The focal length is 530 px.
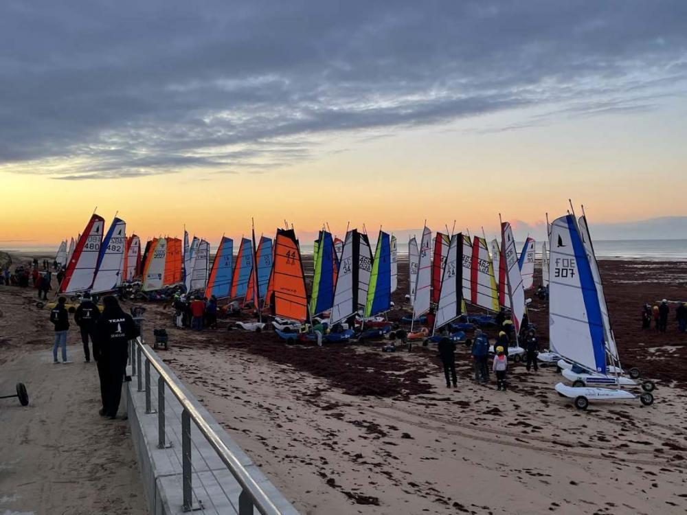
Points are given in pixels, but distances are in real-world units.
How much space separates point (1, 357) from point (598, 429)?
14.6 metres

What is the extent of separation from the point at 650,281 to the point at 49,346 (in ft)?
161

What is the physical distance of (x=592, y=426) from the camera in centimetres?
1101

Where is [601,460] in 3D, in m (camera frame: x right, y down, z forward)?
(4.44, 3.49, 9.09)

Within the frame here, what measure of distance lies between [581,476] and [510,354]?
9835mm

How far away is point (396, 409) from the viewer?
11.8 metres

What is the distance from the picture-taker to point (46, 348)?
602 inches

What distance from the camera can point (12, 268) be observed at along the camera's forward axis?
53344 millimetres

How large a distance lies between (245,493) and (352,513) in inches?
167

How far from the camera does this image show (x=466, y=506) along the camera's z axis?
23.0ft

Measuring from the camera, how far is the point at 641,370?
1595 cm

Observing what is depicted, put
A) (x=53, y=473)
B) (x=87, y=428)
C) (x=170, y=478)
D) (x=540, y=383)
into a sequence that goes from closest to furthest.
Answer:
(x=170, y=478), (x=53, y=473), (x=87, y=428), (x=540, y=383)

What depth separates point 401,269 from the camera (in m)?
69.8

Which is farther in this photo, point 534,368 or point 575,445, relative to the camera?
point 534,368

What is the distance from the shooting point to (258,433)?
864 cm

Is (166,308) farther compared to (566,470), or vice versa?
(166,308)

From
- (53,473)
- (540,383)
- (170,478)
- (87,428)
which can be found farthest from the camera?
(540,383)

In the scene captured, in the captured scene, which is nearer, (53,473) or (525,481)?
(53,473)

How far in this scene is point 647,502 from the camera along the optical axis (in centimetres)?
755

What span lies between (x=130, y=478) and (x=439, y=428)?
6600 millimetres

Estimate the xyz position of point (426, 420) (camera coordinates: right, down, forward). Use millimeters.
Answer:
(1734, 3418, 11062)

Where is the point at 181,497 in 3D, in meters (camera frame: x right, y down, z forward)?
(-1.27, 1.88, 4.14)

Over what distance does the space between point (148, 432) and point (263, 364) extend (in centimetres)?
1073
